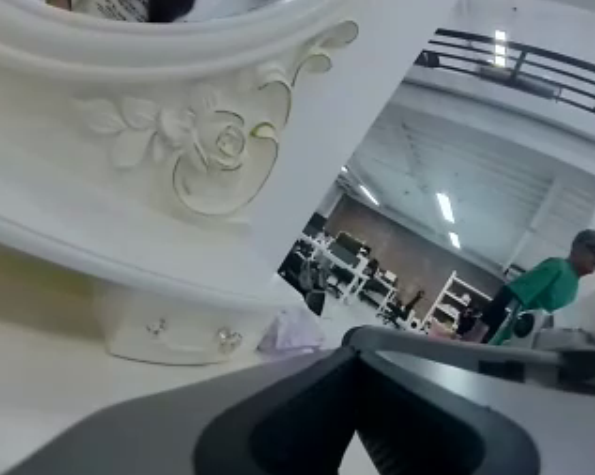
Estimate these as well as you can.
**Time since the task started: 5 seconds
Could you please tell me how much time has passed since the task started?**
5 seconds

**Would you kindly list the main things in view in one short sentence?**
In view are ornate white furniture, a pale lilac item, dark gripper fingers, a person, white shelving, a railing and ceiling lights.

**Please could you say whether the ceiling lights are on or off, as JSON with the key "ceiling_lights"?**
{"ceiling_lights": "on"}

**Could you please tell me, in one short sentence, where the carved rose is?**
The carved rose is on the side of the white furniture.

**What's the camera's distance to the point at (167, 327)?**
About 0.22 metres

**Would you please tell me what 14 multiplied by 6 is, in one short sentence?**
14 multiplied by 6 is 84.

